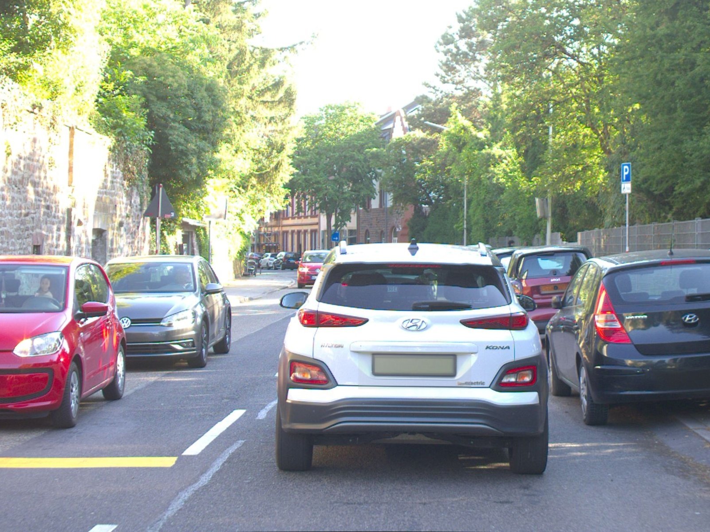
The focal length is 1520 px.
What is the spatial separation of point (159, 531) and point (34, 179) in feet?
59.3

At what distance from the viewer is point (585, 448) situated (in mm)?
11672

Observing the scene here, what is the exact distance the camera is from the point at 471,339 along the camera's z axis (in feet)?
30.7

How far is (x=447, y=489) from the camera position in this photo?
375 inches

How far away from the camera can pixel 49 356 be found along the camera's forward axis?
12438 millimetres

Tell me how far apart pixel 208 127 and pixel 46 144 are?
45.3ft

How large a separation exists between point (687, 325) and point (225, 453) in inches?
161

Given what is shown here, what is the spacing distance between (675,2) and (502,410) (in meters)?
21.4

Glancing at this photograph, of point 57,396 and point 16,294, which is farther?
point 16,294

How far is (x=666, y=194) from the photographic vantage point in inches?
1327

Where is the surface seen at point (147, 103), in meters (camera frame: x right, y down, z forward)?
(-5.03, -3.94, 36.90)

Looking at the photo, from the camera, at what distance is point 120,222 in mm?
32693

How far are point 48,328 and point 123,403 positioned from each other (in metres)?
2.28

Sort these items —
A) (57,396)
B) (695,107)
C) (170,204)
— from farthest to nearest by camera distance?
(170,204) → (695,107) → (57,396)

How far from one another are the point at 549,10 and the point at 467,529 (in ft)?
113

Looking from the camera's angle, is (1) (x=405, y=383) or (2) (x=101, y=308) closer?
(1) (x=405, y=383)

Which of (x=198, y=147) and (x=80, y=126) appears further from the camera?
(x=198, y=147)

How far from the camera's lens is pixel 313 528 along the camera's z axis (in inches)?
324

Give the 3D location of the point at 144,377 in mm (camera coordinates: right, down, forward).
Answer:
(-2429, 1282, 17575)

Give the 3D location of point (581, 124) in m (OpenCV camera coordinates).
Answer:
(6.99, -4.34, 46.84)

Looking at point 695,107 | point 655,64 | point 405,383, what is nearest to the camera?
point 405,383

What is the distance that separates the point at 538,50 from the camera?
40240 mm

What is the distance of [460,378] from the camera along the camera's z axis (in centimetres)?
931
